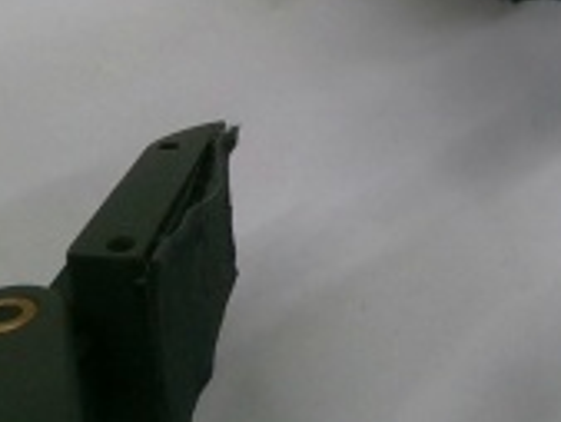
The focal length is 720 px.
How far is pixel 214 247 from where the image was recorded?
0.286 feet

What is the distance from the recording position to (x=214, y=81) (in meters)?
0.141

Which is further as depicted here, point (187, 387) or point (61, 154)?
point (61, 154)

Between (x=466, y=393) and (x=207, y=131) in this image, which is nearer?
(x=207, y=131)

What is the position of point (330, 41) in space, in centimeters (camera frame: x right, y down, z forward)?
(1.0, -3.5, 14.6)

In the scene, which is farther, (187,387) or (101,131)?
(101,131)

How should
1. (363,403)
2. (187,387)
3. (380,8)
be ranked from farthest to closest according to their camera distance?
(380,8)
(363,403)
(187,387)

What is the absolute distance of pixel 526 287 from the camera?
0.420 ft

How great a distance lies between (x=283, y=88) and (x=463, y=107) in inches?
1.43

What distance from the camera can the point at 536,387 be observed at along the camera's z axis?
0.121m

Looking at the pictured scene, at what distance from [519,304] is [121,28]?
3.65 inches

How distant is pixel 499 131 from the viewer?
14.0 cm

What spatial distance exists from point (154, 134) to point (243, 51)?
0.025 meters

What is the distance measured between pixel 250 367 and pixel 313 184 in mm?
35

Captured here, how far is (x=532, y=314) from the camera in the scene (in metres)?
0.126

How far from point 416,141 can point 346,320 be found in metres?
0.038

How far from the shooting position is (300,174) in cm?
13.4

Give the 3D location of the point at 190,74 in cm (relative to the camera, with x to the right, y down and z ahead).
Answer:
(-1.7, -2.7, 14.1)

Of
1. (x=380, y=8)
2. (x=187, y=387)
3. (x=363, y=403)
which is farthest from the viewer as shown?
(x=380, y=8)

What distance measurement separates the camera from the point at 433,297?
0.415 ft

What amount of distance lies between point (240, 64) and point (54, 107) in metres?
0.035

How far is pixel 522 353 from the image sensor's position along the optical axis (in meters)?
0.123

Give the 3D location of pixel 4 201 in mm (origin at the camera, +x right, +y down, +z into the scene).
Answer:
(-46, -2, 128)
